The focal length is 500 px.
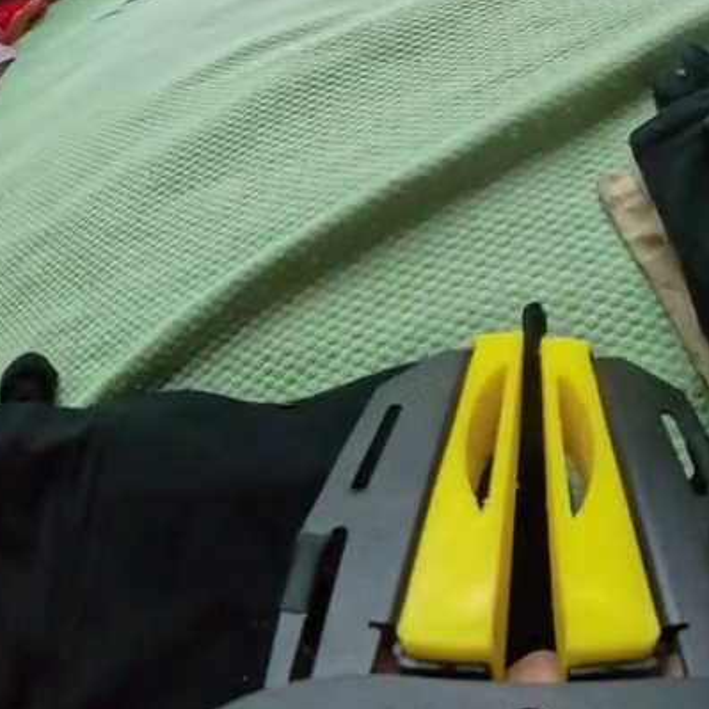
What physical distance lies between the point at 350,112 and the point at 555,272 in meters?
0.18

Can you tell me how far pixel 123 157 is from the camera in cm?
36.4

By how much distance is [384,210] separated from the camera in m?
0.24

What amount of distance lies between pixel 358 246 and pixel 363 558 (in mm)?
187

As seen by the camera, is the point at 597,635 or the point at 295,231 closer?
the point at 597,635

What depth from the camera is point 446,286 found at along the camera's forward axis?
0.22 m

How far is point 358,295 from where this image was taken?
23.3cm

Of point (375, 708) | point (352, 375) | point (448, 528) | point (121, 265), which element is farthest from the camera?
point (121, 265)

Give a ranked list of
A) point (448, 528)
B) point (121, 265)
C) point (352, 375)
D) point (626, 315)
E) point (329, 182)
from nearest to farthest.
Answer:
point (448, 528)
point (626, 315)
point (352, 375)
point (329, 182)
point (121, 265)

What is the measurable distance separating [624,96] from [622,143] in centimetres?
3.2

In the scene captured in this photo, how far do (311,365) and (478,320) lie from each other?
0.255ft

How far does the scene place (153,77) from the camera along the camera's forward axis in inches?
16.33

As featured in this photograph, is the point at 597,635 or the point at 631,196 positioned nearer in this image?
the point at 597,635

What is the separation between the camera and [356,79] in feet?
1.01

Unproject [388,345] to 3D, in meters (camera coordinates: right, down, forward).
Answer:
(0.014, -0.004, 0.218)

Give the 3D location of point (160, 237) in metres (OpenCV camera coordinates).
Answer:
(-0.125, -0.070, 0.310)

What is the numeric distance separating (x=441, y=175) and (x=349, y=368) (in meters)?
0.10

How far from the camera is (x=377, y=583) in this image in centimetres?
6.8

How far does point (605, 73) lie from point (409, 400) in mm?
227

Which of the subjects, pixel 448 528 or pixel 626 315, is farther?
pixel 626 315

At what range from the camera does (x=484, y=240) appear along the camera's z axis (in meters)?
0.22

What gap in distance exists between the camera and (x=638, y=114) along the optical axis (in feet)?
0.70

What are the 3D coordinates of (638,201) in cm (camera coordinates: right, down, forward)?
(12.0, -6.9, 18.5)
